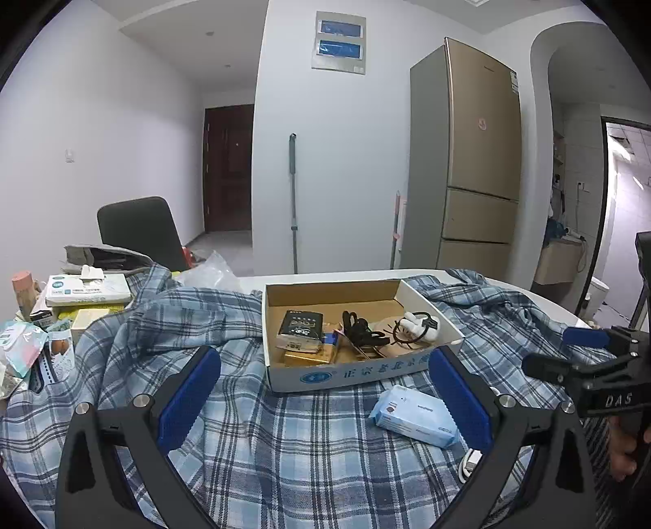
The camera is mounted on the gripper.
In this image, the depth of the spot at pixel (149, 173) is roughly 2.0 m.
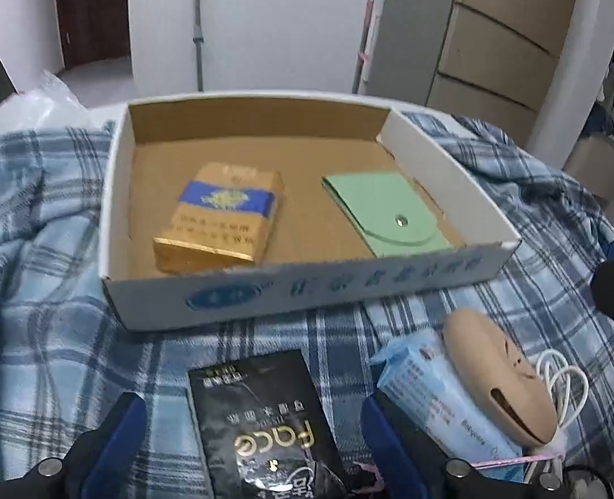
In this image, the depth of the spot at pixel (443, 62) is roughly 0.9 m.
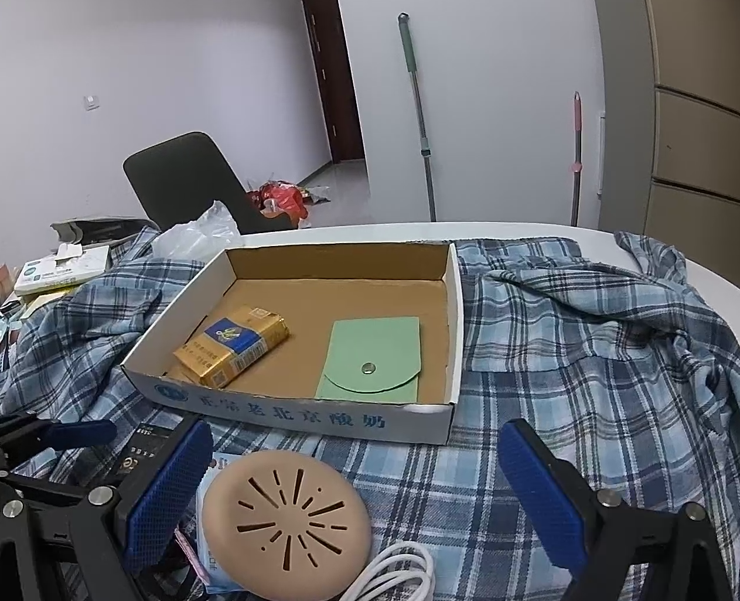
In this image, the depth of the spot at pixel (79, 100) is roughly 1.1 m.
